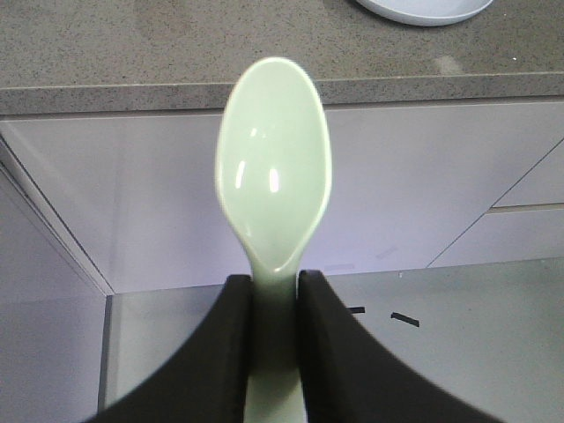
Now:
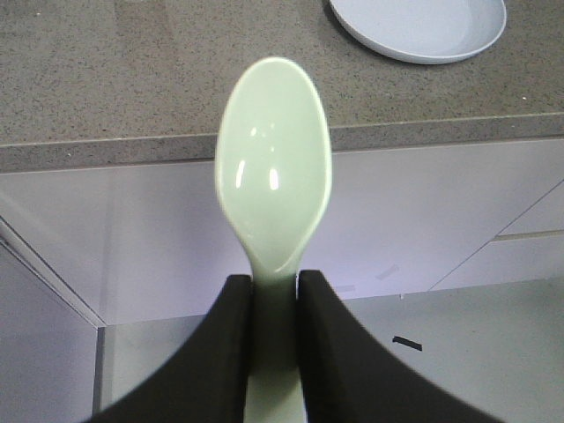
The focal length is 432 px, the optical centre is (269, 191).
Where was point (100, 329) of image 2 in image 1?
[108, 297]
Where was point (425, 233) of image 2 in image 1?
[422, 202]
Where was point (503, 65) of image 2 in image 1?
[496, 29]
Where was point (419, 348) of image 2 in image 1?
[417, 324]
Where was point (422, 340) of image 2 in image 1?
[419, 317]
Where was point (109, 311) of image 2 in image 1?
[117, 277]
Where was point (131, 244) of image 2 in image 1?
[143, 202]
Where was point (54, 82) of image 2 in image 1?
[77, 34]
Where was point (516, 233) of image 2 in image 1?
[510, 205]
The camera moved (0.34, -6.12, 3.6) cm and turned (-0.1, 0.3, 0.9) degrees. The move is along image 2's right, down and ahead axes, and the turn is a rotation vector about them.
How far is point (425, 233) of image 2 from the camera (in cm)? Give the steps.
Match in image 1: (422, 202)
Lens distortion: small
With the camera's turn undone = (422, 202) rotated by (0.1, -0.3, -0.9) degrees = (420, 199)
Shift in y = 199 - 233 = -34 px
Pixels from centre = 199 - 191 = 8 px
Depth = (focal length * move down - pixels from centre * move ahead) / shift = (432 * (-6.12) - 8 * 3.6) / (-34) = (-2643.84 - 28.8) / (-34) = -2672.64 / (-34) = 78.6 cm
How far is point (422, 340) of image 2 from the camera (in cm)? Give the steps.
Match in image 1: (419, 317)
Lens distortion: small
With the camera's turn undone = (419, 317) rotated by (0.1, -0.3, -0.9) degrees = (418, 314)
Shift in y = 314 - 340 = -26 px
Pixels from centre = 314 - 191 = 123 px
Depth = (focal length * move down - pixels from centre * move ahead) / shift = (432 * (-6.12) - 123 * 3.6) / (-26) = (-2643.84 - 442.8) / (-26) = -3086.64 / (-26) = 118.7 cm
